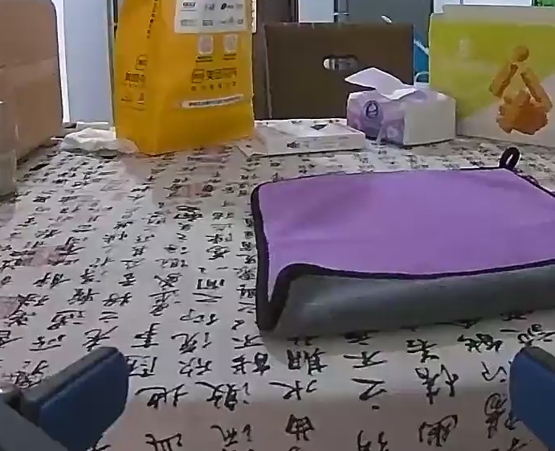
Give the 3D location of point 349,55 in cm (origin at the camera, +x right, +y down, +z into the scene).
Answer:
(18.4, -43.8, 150.5)

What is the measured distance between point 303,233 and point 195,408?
216mm

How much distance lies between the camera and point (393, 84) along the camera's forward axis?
80.5 centimetres

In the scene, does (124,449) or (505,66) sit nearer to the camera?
(124,449)

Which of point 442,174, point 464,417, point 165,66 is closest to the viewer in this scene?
point 464,417

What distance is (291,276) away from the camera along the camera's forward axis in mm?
336

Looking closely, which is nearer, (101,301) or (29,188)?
(101,301)

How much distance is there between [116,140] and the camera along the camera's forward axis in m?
0.79

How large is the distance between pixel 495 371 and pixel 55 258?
32.7 cm

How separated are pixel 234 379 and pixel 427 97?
0.59 metres

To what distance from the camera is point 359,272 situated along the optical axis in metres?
0.37

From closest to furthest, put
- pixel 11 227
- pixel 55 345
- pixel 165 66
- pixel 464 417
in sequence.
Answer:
pixel 464 417
pixel 55 345
pixel 11 227
pixel 165 66

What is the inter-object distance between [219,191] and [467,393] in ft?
1.27

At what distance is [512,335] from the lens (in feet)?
1.02

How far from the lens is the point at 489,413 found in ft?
0.88

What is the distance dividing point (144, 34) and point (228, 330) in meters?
0.55

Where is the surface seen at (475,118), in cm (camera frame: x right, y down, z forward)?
(28.5, -15.5, 82.9)

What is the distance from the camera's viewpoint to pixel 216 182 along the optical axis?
637 mm

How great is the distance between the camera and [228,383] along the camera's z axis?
28.4 centimetres

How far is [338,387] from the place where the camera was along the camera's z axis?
0.28m

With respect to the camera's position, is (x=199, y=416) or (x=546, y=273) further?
(x=546, y=273)

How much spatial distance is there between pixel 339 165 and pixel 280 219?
8.64 inches

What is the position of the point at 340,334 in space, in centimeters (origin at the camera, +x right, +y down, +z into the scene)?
(3.4, 6.0, 32.5)
